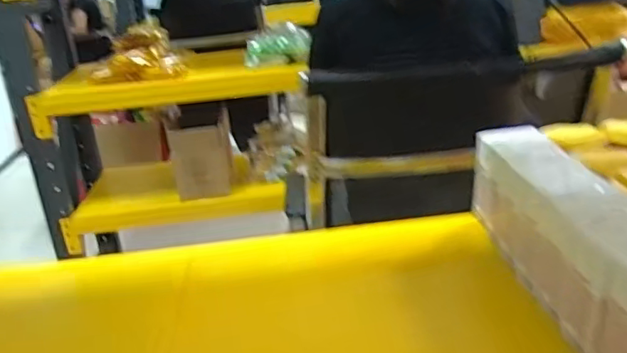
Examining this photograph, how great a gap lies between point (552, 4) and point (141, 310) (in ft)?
4.285

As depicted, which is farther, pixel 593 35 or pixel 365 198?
pixel 593 35

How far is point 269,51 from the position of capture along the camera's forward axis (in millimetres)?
1547

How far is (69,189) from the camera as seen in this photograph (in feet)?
5.284

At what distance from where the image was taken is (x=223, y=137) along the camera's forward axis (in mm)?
1634

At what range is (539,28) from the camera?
153.2 centimetres

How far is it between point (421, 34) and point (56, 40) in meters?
1.170

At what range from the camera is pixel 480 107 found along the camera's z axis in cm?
108.0

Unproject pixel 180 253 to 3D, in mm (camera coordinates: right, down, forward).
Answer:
(-314, 182, 1316)

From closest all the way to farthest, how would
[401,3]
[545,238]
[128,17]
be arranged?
1. [545,238]
2. [401,3]
3. [128,17]

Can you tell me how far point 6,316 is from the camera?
44.50 inches

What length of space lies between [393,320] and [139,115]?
192.1 centimetres

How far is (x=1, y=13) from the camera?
59.41 inches

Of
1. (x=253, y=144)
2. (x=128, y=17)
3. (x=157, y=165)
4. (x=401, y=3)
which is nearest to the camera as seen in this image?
(x=401, y=3)

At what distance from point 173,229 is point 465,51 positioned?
1340 mm

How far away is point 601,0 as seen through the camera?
4.879ft

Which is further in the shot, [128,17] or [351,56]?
[128,17]

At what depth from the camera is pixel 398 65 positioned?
3.574 ft

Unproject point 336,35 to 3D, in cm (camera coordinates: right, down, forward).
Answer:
(4.6, -27.5, 108.8)

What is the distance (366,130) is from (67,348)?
0.807 meters

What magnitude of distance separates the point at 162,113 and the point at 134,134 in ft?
1.787

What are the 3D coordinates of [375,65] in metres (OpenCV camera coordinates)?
(0.122, -0.217, 1.099)

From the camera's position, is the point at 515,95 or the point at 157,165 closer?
the point at 515,95
